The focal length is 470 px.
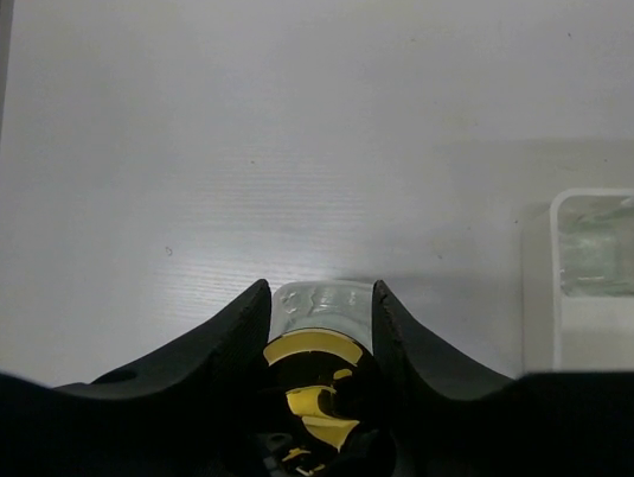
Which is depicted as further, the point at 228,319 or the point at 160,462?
the point at 228,319

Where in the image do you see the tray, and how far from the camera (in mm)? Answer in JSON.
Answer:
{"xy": [597, 335], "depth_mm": 334}

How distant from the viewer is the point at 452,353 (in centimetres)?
8.7

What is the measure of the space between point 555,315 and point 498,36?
0.770 feet

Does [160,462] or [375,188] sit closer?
[160,462]

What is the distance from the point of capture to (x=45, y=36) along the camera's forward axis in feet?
1.345

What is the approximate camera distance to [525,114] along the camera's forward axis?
1.172ft

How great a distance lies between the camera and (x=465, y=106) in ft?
1.192

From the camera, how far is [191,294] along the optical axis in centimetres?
37.2

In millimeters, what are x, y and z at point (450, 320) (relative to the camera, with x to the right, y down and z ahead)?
(102, 62, 349)

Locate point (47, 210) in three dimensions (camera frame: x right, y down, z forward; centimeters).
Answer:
(-22.3, -2.3, 39.3)

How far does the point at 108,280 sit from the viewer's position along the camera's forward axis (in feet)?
1.250

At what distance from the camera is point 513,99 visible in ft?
1.179

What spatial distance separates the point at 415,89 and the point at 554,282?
0.191 m

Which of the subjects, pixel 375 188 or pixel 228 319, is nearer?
pixel 228 319

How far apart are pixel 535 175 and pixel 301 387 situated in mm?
313

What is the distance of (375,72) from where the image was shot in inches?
14.73

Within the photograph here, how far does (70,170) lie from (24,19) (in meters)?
0.145
